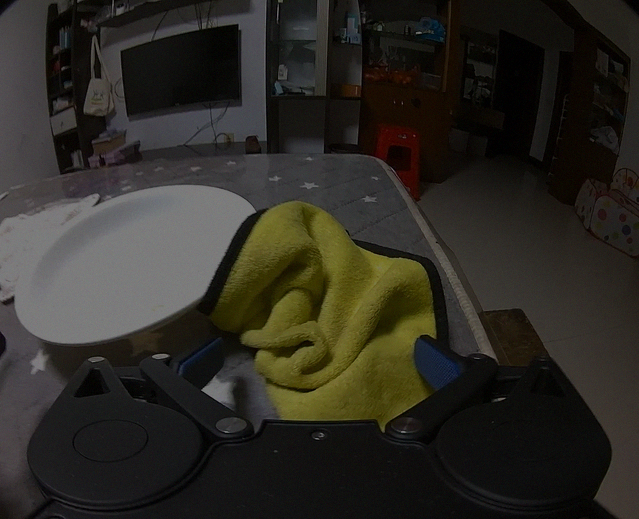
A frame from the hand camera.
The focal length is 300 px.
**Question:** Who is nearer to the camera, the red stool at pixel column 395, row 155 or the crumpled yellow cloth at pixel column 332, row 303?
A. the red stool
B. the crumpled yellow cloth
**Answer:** B

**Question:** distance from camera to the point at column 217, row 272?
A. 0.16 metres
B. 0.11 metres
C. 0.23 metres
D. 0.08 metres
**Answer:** A

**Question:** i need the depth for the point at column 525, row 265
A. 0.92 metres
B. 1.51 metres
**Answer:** B

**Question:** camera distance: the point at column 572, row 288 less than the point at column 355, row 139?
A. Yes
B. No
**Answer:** A

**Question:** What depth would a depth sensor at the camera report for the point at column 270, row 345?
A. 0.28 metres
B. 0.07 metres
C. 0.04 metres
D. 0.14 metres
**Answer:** D

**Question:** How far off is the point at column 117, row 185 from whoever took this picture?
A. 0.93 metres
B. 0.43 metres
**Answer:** B

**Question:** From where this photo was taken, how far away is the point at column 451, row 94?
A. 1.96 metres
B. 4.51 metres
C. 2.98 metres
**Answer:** A

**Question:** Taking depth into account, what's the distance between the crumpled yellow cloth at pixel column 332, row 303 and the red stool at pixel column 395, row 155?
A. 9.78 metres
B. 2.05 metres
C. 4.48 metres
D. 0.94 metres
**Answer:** B

